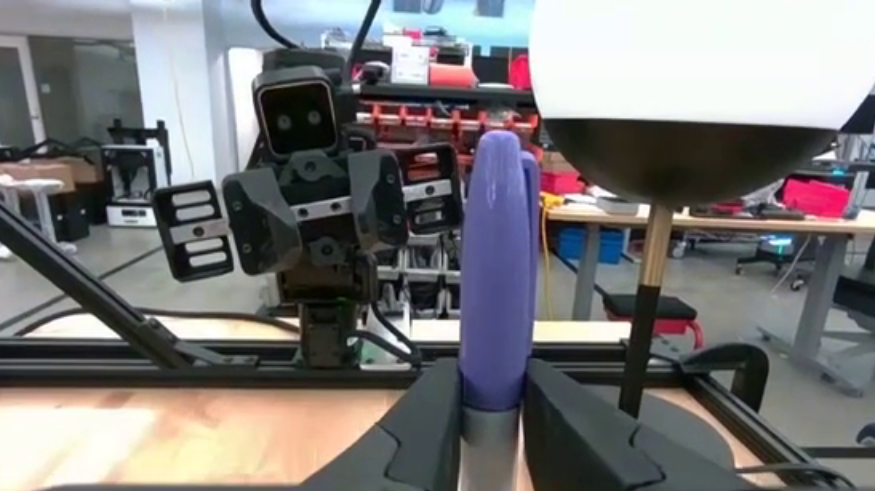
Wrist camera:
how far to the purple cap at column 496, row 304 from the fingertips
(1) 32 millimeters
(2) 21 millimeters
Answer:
2
